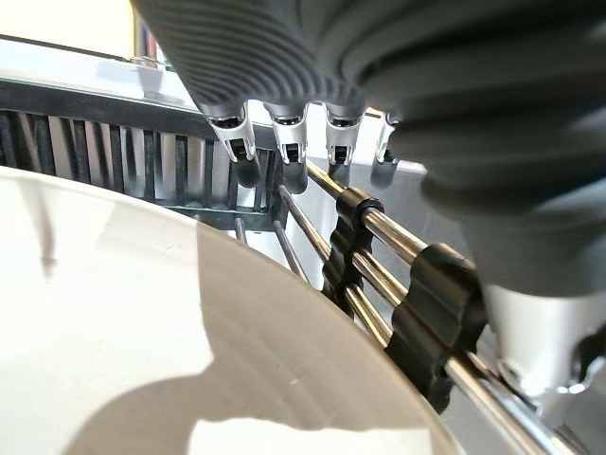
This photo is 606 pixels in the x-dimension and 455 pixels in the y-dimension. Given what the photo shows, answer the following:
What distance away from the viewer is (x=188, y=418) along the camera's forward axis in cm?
9.6

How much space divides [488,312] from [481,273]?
1.3 cm

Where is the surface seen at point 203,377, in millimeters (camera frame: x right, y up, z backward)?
(-37, -46, -103)

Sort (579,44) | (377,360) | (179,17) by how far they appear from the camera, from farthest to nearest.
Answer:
(377,360)
(179,17)
(579,44)

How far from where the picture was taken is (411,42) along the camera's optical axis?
4.5cm

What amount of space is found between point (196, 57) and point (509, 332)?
0.10m

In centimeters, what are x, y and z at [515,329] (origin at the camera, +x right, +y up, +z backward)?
(4.5, -1.9, -6.5)

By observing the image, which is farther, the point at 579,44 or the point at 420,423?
the point at 420,423

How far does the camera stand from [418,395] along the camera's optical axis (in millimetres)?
84

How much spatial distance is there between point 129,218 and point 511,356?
129mm

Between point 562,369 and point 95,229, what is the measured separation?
0.480 feet

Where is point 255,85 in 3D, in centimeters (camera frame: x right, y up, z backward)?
(-1.5, 4.6, -8.6)

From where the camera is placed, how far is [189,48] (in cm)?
7.2

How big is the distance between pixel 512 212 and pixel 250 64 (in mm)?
68

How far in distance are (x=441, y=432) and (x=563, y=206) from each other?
2.48 inches

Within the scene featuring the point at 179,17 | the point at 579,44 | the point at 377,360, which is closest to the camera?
the point at 579,44

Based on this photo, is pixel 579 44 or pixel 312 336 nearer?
pixel 579 44

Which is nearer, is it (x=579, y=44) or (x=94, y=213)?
(x=579, y=44)

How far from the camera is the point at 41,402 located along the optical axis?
9.3 centimetres

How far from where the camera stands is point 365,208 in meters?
0.14

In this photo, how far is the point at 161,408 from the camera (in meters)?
0.10

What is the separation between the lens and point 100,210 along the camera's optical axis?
0.11 m

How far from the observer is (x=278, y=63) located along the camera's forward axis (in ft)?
0.24
